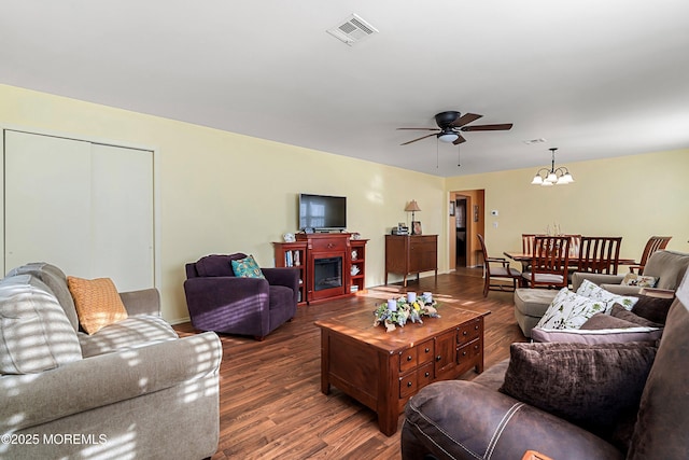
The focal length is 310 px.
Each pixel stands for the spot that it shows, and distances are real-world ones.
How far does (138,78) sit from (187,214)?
1.61 meters

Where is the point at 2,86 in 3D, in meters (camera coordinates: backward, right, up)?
(-2.71, -2.95, 1.24)

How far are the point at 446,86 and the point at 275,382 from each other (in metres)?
2.77

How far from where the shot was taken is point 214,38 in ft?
6.66

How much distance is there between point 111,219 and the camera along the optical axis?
129 inches

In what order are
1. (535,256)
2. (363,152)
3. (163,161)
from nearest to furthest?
(163,161) < (535,256) < (363,152)

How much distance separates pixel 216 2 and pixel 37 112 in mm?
2405

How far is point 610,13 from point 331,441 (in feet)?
9.32

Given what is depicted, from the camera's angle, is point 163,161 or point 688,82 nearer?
point 688,82

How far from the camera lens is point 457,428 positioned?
97cm

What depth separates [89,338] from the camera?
6.26 feet

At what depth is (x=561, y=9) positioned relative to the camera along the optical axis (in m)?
1.73

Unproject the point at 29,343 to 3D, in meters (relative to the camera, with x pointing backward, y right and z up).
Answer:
(-1.18, -1.18, -0.42)

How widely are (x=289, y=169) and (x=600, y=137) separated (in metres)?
4.30

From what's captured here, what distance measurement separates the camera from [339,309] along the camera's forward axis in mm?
4293

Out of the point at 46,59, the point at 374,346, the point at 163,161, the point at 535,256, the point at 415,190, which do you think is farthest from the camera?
the point at 415,190

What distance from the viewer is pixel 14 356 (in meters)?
1.14

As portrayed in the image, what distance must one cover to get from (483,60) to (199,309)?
3.36m

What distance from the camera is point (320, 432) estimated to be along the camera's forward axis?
178 cm

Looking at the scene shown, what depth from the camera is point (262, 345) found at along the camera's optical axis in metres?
3.06

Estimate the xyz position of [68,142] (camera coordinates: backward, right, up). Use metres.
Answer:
(-3.01, -2.65, 0.84)

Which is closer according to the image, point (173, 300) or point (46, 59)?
point (46, 59)

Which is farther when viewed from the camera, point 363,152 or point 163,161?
point 363,152
